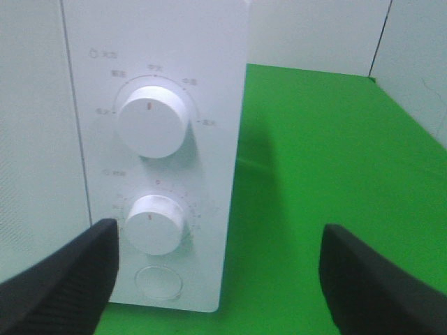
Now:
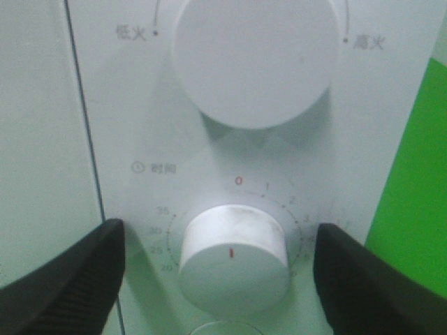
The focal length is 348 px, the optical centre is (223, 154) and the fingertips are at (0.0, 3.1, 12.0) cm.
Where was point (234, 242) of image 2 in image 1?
[151, 211]
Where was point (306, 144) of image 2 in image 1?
[188, 166]
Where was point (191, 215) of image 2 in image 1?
[134, 199]
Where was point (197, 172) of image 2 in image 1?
[136, 176]
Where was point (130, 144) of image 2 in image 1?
[102, 161]
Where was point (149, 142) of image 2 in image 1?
[112, 160]
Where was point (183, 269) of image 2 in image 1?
[126, 226]
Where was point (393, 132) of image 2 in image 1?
[229, 163]
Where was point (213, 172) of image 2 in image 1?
[144, 176]
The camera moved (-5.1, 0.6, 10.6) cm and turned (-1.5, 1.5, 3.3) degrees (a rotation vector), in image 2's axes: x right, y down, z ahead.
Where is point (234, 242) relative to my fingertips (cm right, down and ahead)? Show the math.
Match in image 1: (151, 211)
Lens distortion: small
Without the rotation = (151, 211) rotated by (1.5, -1.5, -3.3) degrees = (145, 206)
Disparity in x = 145 - 234 = -89 px
Pixels from centre = 145 - 223 = -78 px
Depth = (focal length * move right - pixels from centre * move ahead) / disparity = (348 * (-5.1) - (-78) * 10.6) / (-89) = (-1774.8 - (-826.8)) / (-89) = -948 / (-89) = 10.7 cm
Right of the camera = (x - centre x) * depth / focal length = (234 - 223) * 10.7 / 348 = 0.3 cm
Down from the camera = (y - centre y) * depth / focal length = (242 - 154) * 10.7 / 348 = 2.7 cm
Offset = (right, down, depth) - fingertips = (0.3, 2.7, 10.7) - (0.0, 3.1, 12.0) = (0.3, -0.4, -1.3) cm
Would the fingertips close on that exact spot? yes
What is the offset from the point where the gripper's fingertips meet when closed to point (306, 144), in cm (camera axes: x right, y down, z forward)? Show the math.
Match in image 1: (188, 166)
Lens distortion: small
Without the rotation = (188, 166) rotated by (1.5, -1.5, -3.3) degrees = (179, 159)
Disparity in x = 179 - 306 = -127 px
Pixels from centre = 179 - 223 = -44 px
Depth = (focal length * move right - pixels from centre * move ahead) / disparity = (348 * (-5.1) - (-44) * 10.6) / (-127) = (-1774.8 - (-466.4)) / (-127) = -1308.4 / (-127) = 10.3 cm
Right of the camera = (x - centre x) * depth / focal length = (306 - 223) * 10.3 / 348 = 2.5 cm
Down from the camera = (y - centre y) * depth / focal length = (144 - 154) * 10.3 / 348 = -0.3 cm
Offset = (right, down, depth) - fingertips = (2.5, -0.3, 10.3) - (0.0, 3.1, 12.0) = (2.5, -3.4, -1.7) cm
Would the fingertips close on that exact spot? no
